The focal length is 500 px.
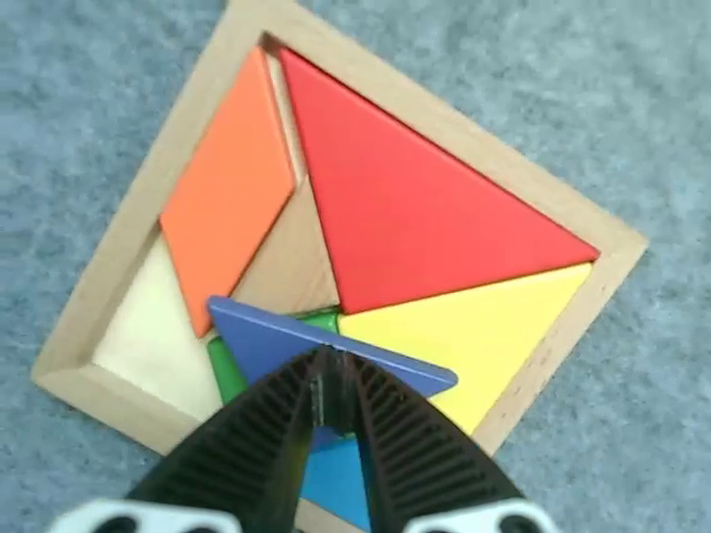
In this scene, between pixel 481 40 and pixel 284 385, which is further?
pixel 481 40

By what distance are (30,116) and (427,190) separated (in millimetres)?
105

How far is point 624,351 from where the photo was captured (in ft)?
0.470

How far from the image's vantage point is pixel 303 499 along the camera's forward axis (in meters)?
0.142

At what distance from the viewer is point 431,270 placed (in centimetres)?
12.9

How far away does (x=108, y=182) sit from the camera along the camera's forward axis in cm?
13.4

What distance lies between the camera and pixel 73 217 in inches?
5.34

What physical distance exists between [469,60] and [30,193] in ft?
0.397

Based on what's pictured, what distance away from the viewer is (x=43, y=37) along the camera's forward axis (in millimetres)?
127

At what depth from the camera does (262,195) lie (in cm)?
12.5

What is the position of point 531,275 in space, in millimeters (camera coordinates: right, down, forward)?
(42, 2, 130)

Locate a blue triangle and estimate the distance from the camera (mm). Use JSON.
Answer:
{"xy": [268, 333], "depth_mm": 122}

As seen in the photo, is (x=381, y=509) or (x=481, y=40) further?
(x=481, y=40)

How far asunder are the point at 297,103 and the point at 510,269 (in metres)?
0.068

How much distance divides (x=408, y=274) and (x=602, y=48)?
0.076m

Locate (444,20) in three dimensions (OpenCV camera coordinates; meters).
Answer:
(0.019, -0.062, 0.127)

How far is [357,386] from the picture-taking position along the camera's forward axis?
0.352 feet

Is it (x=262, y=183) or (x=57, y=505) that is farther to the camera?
(x=57, y=505)
